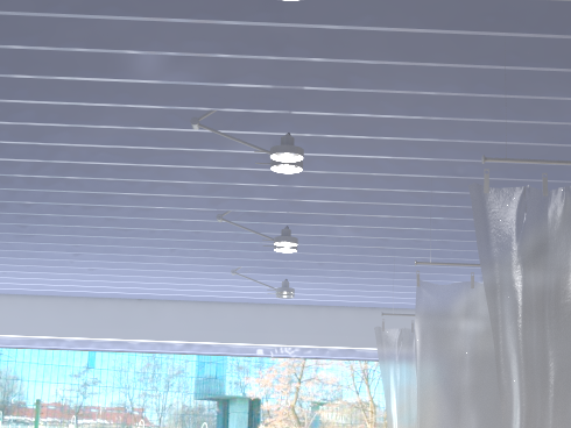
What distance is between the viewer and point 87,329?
11.3 meters

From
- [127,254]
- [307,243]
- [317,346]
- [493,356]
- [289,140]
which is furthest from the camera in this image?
[317,346]

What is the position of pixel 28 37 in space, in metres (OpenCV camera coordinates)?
(-1.11, -0.76, 4.54)

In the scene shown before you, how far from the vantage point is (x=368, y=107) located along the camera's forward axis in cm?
521

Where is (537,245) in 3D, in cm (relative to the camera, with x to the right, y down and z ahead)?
(102, 13, 414)

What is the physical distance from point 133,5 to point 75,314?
24.8ft

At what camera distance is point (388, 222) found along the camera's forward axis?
7.58 m

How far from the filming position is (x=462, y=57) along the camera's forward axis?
4.52 metres

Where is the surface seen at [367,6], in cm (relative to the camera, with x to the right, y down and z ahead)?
(33, -84, 420)

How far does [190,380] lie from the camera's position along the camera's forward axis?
12910mm

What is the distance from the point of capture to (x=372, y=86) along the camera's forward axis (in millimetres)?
4861

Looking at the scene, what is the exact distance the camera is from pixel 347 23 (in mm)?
4181

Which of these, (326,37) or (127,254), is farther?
(127,254)

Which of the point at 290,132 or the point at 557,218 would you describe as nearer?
the point at 557,218

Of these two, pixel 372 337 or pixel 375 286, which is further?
pixel 372 337

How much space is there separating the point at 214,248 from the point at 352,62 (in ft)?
14.0

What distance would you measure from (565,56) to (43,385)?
979 cm

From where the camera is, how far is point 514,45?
4539 millimetres

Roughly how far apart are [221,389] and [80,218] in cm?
544

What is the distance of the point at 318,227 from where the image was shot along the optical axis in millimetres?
7933

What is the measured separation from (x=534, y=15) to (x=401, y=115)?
1.13 meters

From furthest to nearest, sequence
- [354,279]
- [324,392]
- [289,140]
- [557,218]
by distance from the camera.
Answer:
[324,392]
[354,279]
[289,140]
[557,218]

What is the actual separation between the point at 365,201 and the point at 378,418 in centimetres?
649
